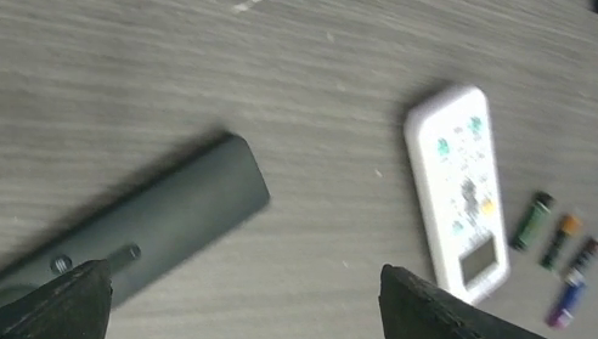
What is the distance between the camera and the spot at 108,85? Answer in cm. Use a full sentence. The distance from the camera to the spot at 108,85 is 20.1 centimeters.
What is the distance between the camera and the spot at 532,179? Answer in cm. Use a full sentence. The distance from the camera to the spot at 532,179 is 36.8 centimeters.
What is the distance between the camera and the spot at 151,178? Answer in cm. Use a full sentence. The distance from the camera to the spot at 151,178 is 21.8 centimeters.
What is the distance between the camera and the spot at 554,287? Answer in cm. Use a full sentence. The distance from the camera to the spot at 554,287 is 41.8 centimeters.
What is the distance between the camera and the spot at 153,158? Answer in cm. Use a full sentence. The distance from the camera to the spot at 153,158 is 21.7 centimeters.
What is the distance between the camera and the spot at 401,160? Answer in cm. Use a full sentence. The distance from the camera to the spot at 401,160 is 29.7 centimeters.
